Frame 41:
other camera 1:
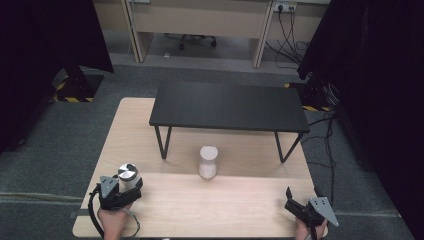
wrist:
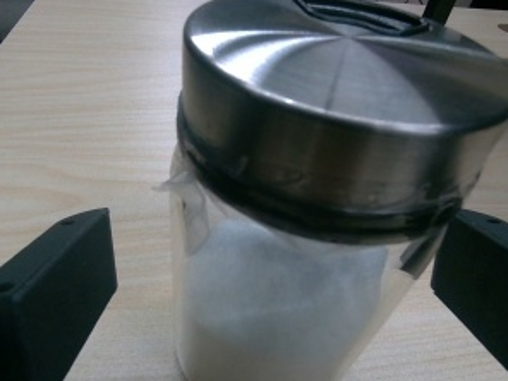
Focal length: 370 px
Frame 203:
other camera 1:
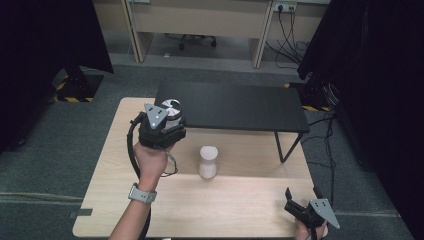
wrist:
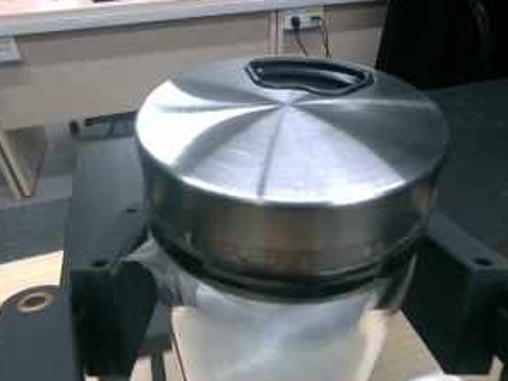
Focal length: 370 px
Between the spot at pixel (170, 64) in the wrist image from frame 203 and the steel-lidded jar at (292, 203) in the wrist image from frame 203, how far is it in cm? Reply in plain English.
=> It comes to 156.1 centimeters.
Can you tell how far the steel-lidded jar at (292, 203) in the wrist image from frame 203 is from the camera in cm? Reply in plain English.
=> Somewhere near 5.2 centimeters.
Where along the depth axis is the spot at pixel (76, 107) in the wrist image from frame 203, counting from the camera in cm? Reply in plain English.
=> Close to 146.7 centimeters.
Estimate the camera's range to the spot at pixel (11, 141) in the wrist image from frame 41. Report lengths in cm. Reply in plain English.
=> The spot at pixel (11, 141) in the wrist image from frame 41 sits about 19.5 centimeters away.
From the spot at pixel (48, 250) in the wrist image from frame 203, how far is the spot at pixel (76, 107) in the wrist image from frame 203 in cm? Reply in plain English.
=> Straight line: 57.0 centimeters.
